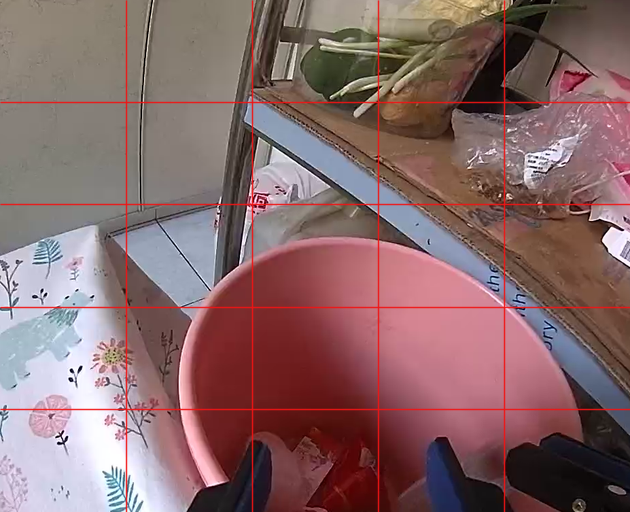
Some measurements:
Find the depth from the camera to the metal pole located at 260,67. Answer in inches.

18.1 inches.

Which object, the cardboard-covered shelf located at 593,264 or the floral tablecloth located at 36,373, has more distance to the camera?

The cardboard-covered shelf.

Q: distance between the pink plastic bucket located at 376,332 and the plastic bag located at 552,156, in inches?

7.7 inches.

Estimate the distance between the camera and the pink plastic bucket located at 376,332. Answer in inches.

12.7 inches.

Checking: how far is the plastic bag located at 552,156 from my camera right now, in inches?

10.8 inches.

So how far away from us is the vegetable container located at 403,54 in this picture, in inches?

14.5 inches.

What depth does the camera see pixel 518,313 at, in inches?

10.2 inches.

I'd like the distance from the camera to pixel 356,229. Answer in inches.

21.2 inches.

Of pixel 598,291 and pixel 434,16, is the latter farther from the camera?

Yes.

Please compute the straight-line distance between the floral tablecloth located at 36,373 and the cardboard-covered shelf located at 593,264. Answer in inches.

15.3 inches.

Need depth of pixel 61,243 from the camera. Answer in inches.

8.9 inches.

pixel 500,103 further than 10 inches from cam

Yes.

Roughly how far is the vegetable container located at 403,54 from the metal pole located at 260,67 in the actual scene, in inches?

6.9 inches.

